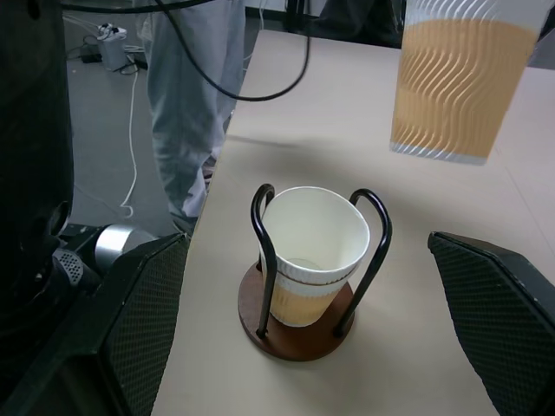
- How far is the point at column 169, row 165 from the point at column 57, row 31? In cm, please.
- 81.9 cm
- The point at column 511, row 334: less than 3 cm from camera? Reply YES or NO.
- NO
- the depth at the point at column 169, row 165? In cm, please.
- 102.0 cm
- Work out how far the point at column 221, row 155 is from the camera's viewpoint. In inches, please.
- 17.0 in
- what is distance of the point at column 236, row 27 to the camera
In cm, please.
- 95.2 cm
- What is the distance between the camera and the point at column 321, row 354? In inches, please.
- 10.9 in
